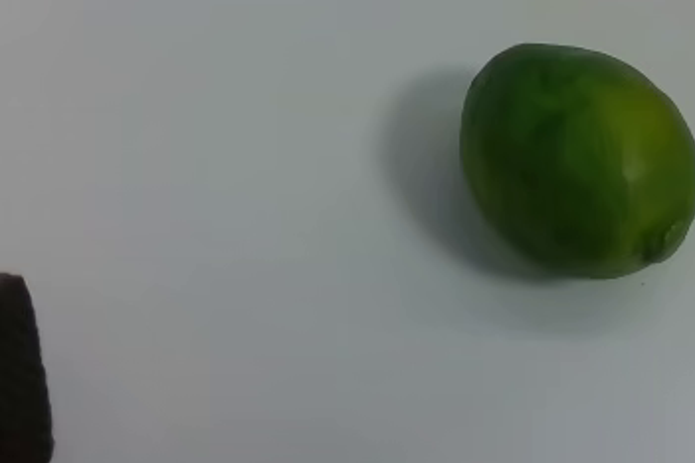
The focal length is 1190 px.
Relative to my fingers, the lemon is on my right.
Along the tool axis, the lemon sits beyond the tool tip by 15.2 centimeters.
